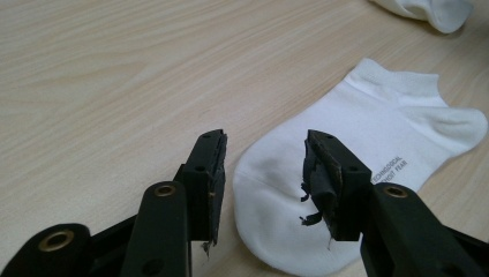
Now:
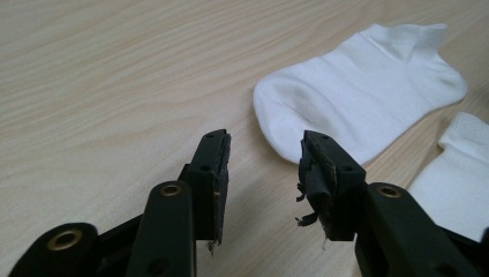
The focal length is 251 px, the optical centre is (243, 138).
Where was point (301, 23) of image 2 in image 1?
out of view
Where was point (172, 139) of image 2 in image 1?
[116, 79]
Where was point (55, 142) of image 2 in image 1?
[12, 81]
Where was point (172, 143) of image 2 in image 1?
[116, 82]
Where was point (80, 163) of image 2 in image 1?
[33, 96]
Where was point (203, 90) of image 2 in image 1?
[148, 43]
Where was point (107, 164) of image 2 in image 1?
[57, 97]
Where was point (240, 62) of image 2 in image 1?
[184, 22]
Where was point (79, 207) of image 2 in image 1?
[30, 127]
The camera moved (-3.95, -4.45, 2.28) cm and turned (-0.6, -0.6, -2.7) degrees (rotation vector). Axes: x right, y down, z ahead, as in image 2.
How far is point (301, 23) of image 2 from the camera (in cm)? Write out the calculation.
Same point in image 1: out of view, so can't triangulate
Depth by eye: about 21.6 cm
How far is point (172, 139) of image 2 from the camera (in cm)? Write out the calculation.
Same point in image 1: (116, 79)
Lens distortion: small
Corrected for the turn = (116, 79) rotated by (0.6, 0.6, 2.7) degrees = (122, 71)
Parallax in y = 71 - 139 = -68 px
Pixels from centre = 71 - 138 = -67 px
Depth = (focal length * move down - pixels from centre * move ahead) / parallax = (251 * (-4.45) - (-67) * 2.28) / (-68) = (-1116.95 - (-152.76)) / (-68) = -964.19 / (-68) = 14.2 cm
